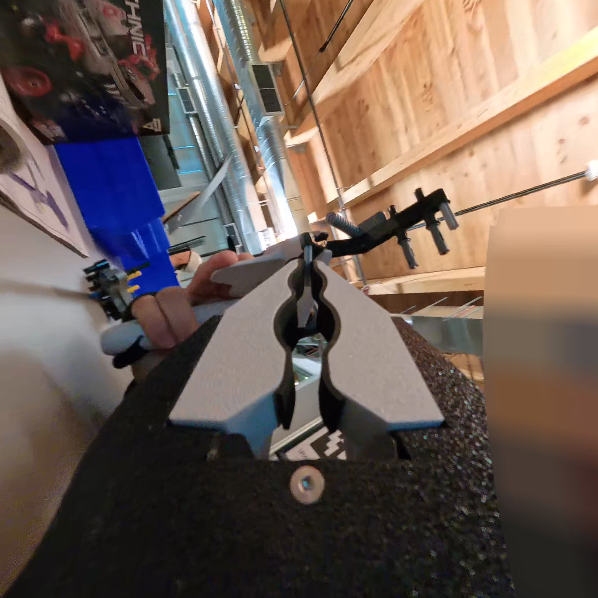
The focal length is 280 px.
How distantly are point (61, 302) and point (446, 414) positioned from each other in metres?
0.259

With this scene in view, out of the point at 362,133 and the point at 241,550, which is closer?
the point at 241,550

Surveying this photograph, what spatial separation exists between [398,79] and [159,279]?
326.0cm

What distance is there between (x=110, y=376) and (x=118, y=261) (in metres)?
0.407

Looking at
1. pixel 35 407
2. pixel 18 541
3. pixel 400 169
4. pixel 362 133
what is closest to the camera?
pixel 18 541

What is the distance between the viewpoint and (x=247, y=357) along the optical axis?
8.1 centimetres

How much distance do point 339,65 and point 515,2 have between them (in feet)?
5.100

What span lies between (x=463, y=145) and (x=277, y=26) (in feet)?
9.952

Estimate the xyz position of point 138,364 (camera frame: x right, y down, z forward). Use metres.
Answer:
(-0.117, 0.047, 0.212)

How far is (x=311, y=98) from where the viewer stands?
3.102m

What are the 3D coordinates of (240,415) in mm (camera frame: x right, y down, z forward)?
(-13, 27, 66)

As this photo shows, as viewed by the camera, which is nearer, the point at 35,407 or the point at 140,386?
the point at 140,386

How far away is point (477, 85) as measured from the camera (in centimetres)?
215.8

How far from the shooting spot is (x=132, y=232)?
1.354 feet

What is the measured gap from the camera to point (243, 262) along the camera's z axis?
18.2cm

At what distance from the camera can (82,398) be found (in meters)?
0.188

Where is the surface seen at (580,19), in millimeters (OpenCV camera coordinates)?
(1696, -1689, 1587)

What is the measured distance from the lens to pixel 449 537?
0.145ft

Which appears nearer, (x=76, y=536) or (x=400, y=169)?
(x=76, y=536)

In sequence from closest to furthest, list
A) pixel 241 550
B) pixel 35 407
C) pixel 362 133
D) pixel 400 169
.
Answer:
pixel 241 550 → pixel 35 407 → pixel 400 169 → pixel 362 133

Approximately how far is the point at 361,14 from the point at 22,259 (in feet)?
13.382

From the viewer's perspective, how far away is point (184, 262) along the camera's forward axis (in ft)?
9.079

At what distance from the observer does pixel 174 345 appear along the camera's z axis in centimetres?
19.9
